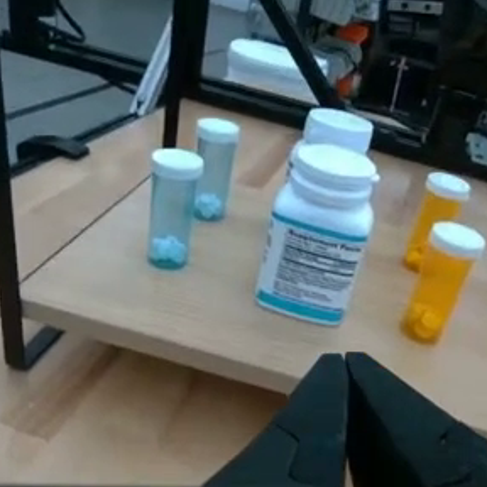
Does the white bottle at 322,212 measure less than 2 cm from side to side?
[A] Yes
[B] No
B
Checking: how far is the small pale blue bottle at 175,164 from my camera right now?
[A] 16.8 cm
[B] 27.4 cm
B
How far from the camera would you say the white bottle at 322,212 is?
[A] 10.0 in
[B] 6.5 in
A
